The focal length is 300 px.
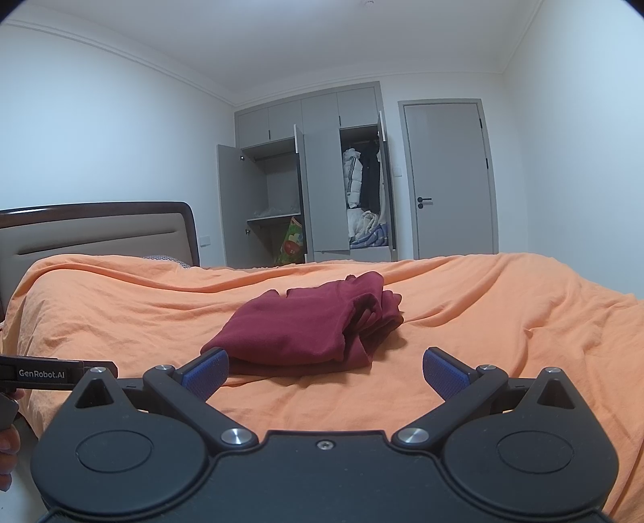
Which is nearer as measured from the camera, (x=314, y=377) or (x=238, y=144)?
(x=314, y=377)

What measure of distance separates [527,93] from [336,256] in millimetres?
2569

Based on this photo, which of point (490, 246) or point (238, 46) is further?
point (490, 246)

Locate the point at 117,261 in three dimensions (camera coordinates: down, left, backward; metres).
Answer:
(-0.050, 0.637, -0.756)

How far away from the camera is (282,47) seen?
2.222 meters

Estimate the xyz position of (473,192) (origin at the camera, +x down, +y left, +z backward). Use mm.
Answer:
(-849, -1468, -2643)

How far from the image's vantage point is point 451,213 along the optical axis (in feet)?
9.026

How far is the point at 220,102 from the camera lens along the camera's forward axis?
283.4 cm

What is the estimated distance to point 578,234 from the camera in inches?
62.23

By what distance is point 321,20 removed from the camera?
1830 mm

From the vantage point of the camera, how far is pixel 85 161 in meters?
1.443

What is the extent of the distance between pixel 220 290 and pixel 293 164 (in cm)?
320.2

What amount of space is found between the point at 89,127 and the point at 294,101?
86.96 inches

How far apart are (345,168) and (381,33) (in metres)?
1.522

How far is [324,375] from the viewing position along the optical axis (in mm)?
315

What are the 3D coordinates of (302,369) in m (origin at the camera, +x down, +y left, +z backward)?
(0.102, 0.026, -0.322)

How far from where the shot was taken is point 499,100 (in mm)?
2324

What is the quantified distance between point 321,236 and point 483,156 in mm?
1904

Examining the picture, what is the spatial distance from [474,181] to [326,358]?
9.627 ft

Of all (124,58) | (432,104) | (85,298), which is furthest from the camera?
(432,104)

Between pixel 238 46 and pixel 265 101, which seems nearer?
pixel 238 46

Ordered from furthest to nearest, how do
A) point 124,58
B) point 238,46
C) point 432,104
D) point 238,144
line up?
point 238,144 > point 432,104 > point 238,46 > point 124,58

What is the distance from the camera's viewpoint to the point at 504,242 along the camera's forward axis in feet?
8.633
